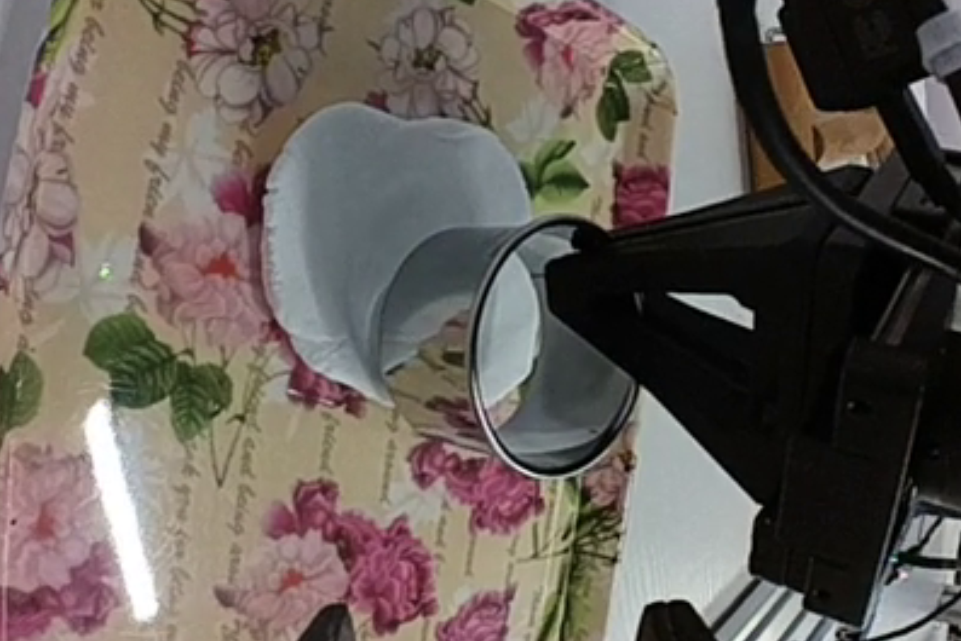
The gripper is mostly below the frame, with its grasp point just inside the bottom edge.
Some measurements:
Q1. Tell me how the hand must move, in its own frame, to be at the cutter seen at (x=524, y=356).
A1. right by 1 mm, down by 29 mm and forward by 104 mm

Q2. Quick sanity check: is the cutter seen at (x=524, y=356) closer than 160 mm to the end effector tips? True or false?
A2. true

